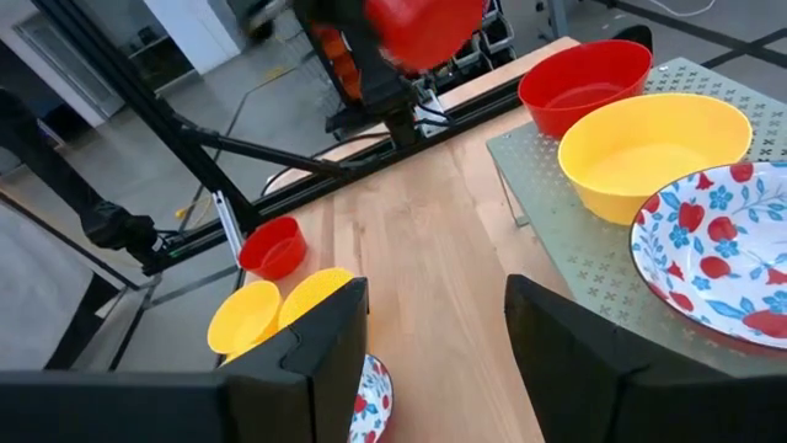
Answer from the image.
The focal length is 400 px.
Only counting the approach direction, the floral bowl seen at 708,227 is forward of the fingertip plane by 13.4 cm.
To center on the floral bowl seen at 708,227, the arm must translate right.
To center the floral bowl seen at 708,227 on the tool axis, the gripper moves 18.5 cm right and 3.2 cm down.
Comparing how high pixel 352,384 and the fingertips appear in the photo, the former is lower.
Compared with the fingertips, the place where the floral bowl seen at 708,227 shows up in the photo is higher.
